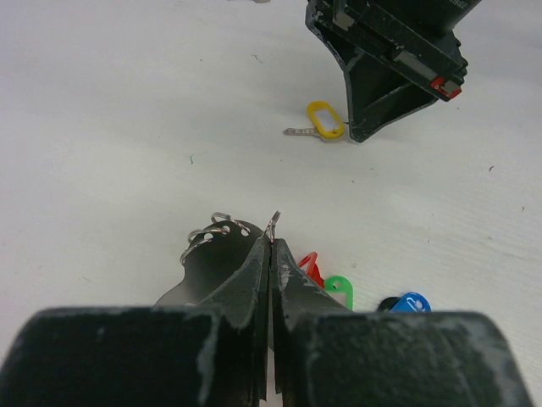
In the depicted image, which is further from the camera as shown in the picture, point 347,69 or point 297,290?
point 347,69

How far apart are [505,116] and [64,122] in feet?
1.33

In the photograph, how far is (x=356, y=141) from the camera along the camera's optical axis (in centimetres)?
28.6

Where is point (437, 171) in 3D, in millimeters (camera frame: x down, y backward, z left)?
(-25, -268, -131)

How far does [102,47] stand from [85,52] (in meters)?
0.02

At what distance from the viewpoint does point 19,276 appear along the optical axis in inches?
9.47

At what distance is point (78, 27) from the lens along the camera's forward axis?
37.8 cm

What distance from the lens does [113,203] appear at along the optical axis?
0.875 ft

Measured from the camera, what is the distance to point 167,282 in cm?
23.4

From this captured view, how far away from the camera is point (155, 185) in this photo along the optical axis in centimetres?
27.3

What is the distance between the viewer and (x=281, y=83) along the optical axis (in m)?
0.32

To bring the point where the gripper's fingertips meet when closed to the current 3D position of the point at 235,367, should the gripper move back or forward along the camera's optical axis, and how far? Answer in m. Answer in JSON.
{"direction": "back", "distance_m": 0.102}

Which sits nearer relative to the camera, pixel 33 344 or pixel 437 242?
pixel 33 344

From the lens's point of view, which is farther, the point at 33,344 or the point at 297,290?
the point at 297,290

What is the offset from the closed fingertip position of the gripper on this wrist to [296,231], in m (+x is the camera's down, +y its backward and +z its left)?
(0.002, -0.099, -0.018)

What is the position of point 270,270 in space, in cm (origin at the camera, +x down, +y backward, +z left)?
(2.2, -10.5, 0.2)

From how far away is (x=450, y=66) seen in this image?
0.18 m

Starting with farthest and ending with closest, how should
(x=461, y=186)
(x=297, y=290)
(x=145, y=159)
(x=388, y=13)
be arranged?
(x=145, y=159), (x=461, y=186), (x=388, y=13), (x=297, y=290)

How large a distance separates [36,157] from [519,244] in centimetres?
40.1

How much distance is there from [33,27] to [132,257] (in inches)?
13.05

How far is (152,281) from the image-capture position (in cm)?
23.5

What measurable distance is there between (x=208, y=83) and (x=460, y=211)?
9.98 inches

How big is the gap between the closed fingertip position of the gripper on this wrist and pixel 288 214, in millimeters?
108

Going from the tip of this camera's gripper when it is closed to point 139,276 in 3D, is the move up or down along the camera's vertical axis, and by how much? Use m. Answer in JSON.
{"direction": "down", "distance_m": 0.034}

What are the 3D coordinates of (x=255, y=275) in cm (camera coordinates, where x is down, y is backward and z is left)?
(2.2, -10.0, 0.6)

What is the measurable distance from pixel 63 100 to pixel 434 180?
353 mm

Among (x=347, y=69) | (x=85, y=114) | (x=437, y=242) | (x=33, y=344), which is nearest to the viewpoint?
(x=33, y=344)
